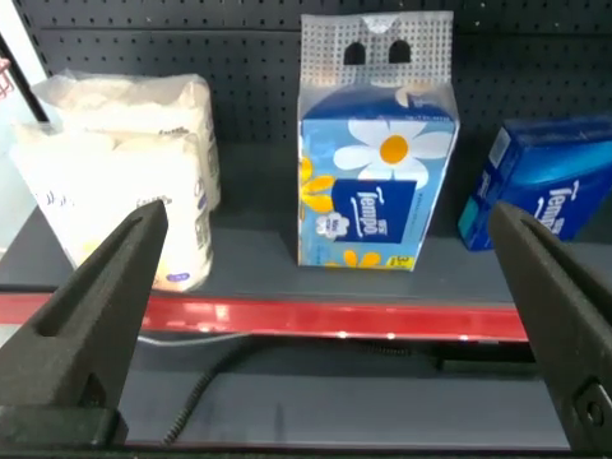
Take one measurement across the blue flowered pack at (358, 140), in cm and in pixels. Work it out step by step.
True span: about 13.2 cm
Edges: (298, 140), (454, 140)
Apparent span = 454 - 298 = 156 px
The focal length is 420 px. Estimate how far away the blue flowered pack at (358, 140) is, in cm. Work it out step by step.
Distance = focal length * true span / apparent span = 420 * 13.2 / 156 = 35.5 cm
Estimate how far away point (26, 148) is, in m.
0.376
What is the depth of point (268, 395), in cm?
79.9
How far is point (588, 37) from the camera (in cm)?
52.9
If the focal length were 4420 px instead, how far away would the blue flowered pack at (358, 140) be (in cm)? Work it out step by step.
Distance = focal length * true span / apparent span = 4420 * 13.2 / 156 = 374.0 cm
